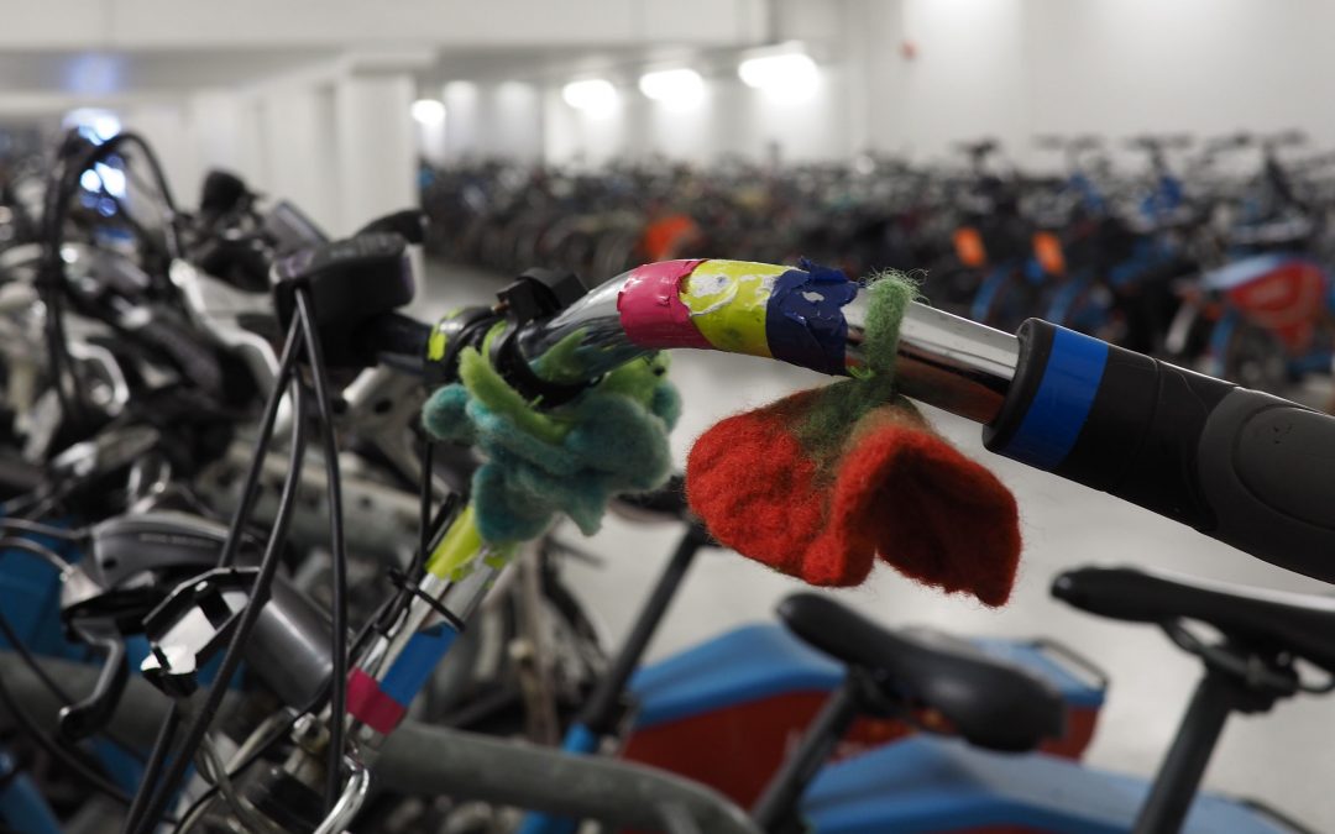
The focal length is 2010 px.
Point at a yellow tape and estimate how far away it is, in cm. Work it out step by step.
Location: (732, 303)
Edge pixels: (715, 261), (752, 355)
Apparent size = √((752 - 715)² + (355 - 261)²) = 101 px
Actual size ≈ 2.6 cm
Depth = focal length × actual size / apparent size = 2010 × 2.6 / 101 = 51.7 cm
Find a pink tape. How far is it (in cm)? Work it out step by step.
Location: (658, 305)
Edge pixels: (648, 263), (668, 346)
Apparent size = √((668 - 648)² + (346 - 263)²) = 85 px
Actual size ≈ 2.3 cm
Depth = focal length × actual size / apparent size = 2010 × 2.3 / 85 = 54.4 cm
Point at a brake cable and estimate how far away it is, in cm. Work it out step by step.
Location: (336, 547)
Edge pixels: (304, 287), (333, 807)
Apparent size = √((333 - 304)² + (807 - 287)²) = 521 px
Actual size ≈ 16.1 cm
Depth = focal length × actual size / apparent size = 2010 × 16.1 / 521 = 62.1 cm
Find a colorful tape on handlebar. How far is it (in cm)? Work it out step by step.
Location: (739, 309)
Edge pixels: (617, 298), (847, 321)
Apparent size = √((847 - 617)² + (321 - 298)²) = 231 px
Actual size ≈ 6.0 cm
Depth = focal length × actual size / apparent size = 2010 × 6.0 / 231 = 52.2 cm
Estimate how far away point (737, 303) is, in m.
0.518
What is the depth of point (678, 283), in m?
0.534
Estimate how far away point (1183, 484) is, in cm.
47.6
